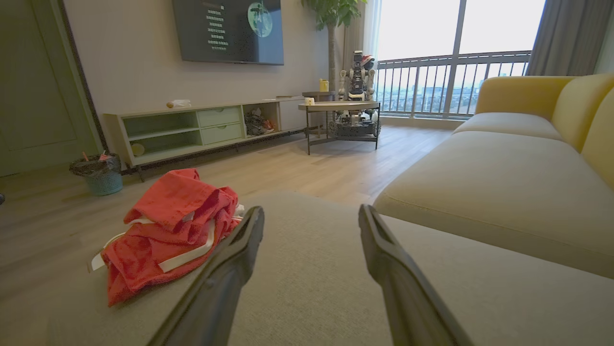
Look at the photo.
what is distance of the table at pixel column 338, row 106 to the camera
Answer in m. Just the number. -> 1.97
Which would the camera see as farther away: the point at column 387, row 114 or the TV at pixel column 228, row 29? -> point at column 387, row 114
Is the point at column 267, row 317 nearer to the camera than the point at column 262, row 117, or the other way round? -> point at column 267, row 317
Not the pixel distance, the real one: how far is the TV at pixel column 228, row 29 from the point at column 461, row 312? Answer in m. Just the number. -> 2.49
